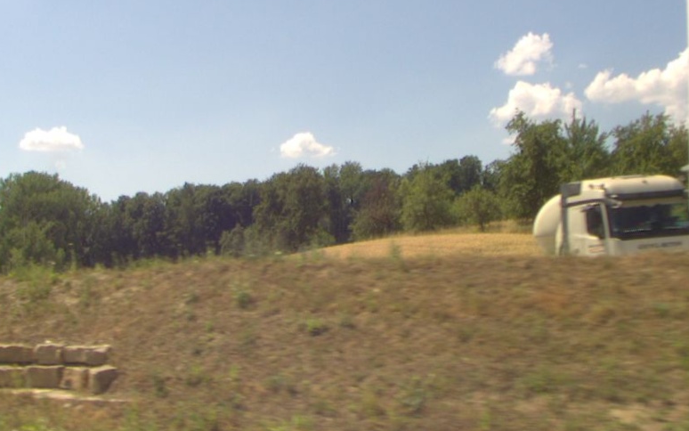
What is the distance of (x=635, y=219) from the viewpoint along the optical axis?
978 inches

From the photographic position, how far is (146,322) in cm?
1507

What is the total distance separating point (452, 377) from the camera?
1163 centimetres

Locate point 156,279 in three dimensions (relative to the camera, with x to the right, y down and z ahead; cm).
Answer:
(-366, 118, 1666)

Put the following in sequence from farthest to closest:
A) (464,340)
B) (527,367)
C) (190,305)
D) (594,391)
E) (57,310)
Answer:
(57,310) > (190,305) > (464,340) > (527,367) > (594,391)

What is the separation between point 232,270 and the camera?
1614 centimetres

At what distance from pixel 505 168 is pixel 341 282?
66.2 m

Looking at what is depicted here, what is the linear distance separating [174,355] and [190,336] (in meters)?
0.50

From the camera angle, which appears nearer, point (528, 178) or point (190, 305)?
point (190, 305)

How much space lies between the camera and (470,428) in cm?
1061

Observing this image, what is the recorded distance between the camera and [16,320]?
653 inches

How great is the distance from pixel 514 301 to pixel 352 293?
2707 millimetres

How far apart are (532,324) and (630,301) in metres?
1.32

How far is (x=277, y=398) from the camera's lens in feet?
39.7

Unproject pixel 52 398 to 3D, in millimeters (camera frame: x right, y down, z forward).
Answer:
(-4712, 2816, 13495)

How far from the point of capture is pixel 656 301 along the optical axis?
12.1 m

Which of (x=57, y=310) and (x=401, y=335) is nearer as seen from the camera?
(x=401, y=335)

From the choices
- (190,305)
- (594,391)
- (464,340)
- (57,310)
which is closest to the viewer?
(594,391)

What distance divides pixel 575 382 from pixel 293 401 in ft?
12.2

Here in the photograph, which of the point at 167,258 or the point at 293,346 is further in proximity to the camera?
the point at 167,258

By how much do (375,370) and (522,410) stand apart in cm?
229

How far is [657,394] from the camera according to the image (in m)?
10.5

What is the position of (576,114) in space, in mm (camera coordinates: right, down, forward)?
(18463, -7650, 74063)
